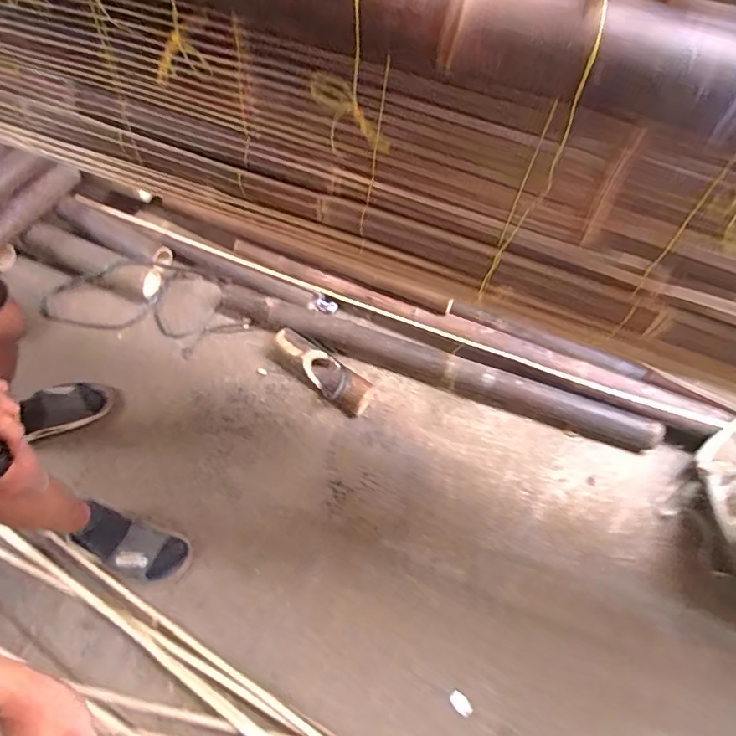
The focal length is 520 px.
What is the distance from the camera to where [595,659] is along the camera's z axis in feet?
3.17

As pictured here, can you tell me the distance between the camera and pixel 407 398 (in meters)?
1.28

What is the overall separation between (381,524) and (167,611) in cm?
46.2

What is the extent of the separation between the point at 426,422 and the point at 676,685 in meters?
0.70

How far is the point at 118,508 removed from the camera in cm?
109.8

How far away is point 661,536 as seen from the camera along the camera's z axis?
3.727 feet

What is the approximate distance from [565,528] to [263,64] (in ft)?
3.44

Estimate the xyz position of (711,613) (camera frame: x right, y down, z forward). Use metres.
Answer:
(0.693, 0.496, 1.048)

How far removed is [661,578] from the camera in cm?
108.8

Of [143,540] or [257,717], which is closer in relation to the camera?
[257,717]

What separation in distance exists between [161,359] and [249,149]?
2.445ft

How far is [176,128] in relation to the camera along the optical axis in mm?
730

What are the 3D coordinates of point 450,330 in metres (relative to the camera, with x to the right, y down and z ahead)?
(0.203, -0.093, 1.279)

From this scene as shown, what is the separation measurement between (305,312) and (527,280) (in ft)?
2.40

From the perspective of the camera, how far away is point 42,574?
1.05 meters

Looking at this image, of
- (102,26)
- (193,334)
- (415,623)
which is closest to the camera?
(102,26)

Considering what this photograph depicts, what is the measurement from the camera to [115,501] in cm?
110.3

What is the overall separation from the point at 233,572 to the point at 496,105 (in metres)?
0.97

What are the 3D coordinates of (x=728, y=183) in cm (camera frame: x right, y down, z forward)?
(36.5, -18.7, 52.6)

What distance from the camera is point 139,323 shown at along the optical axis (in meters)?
1.34

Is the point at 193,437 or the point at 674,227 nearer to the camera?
the point at 674,227

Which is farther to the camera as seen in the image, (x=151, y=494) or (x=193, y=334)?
(x=193, y=334)

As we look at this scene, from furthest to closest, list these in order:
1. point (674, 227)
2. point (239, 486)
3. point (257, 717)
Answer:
point (239, 486) → point (257, 717) → point (674, 227)
